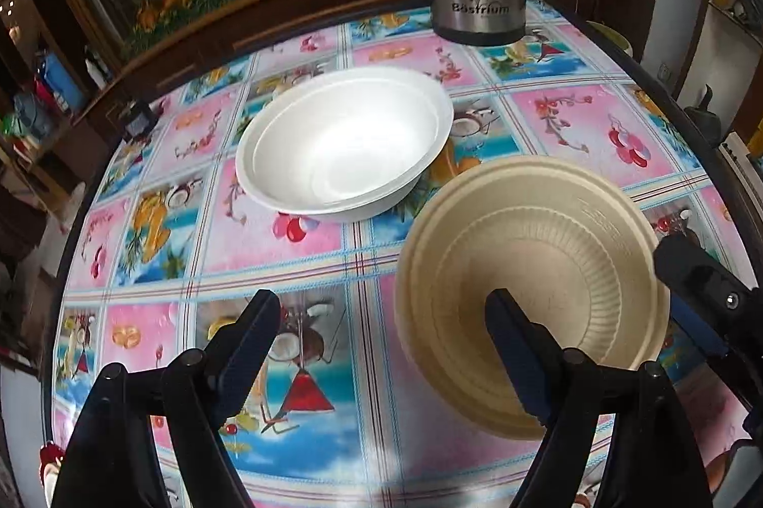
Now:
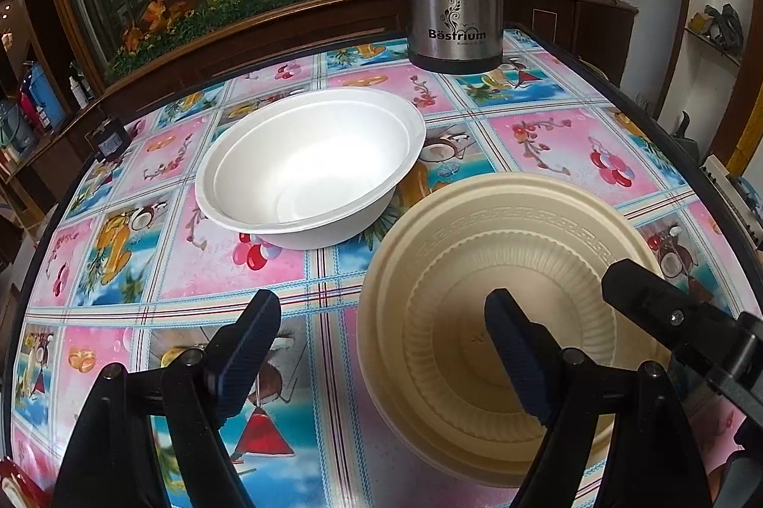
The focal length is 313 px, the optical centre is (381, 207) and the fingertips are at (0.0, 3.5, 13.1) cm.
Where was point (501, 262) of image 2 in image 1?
[522, 235]
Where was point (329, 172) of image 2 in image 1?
[360, 148]
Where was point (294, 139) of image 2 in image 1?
[325, 117]
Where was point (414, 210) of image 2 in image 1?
[443, 191]
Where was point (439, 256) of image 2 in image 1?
[465, 230]
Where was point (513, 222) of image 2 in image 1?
[533, 200]
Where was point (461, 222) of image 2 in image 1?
[485, 200]
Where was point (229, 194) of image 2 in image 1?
[266, 173]
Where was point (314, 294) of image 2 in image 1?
[351, 264]
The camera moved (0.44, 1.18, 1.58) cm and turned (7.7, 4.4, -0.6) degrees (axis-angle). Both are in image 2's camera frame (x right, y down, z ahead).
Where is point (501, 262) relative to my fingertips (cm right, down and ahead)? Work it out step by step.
Match in image 1: (522, 235)
Lens distortion: small
With the camera's turn undone = (522, 235) rotated by (-7.7, -4.4, 0.6) degrees = (496, 278)
Disparity in y = 278 - 262 = 16 px
Pixels from centre = 278 - 207 = 71 px
Depth = (focal length * move down - pixels from centre * move ahead) / disparity = (313 * 1.18 - 71 * 1.58) / 16 = (369.34 - 112.18) / 16 = 257.16 / 16 = 16.1 cm
Right of the camera ≈ 6.6 cm
Down from the camera ≈ 3.0 cm
From the fingertips = (right, down, depth) - fingertips = (6.6, 3.0, 16.1) - (0.0, 3.5, 13.1) = (6.6, -0.5, 3.0) cm
Between the fingers? no
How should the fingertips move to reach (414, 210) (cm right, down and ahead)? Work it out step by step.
Match in image 1: (443, 191)
Lens distortion: small
With the camera's turn undone = (443, 191) rotated by (-7.7, -4.4, 0.6) degrees = (418, 234)
Disparity in y = 234 - 210 = 24 px
Pixels from centre = 234 - 207 = 27 px
Depth = (focal length * move down - pixels from centre * move ahead) / disparity = (313 * 1.18 - 27 * 1.58) / 24 = (369.34 - 42.66) / 24 = 326.68 / 24 = 13.6 cm
Right of the camera = (x - centre x) * depth / focal length = (414 - 381) * 13.6 / 313 = 1.4 cm
Down from the camera = (y - centre y) * depth / focal length = (210 - 207) * 13.6 / 313 = 0.1 cm
From the fingertips = (right, down, depth) - fingertips = (1.4, 0.1, 13.6) - (0.0, 3.5, 13.1) = (1.4, -3.4, 0.5) cm
Between the fingers? no
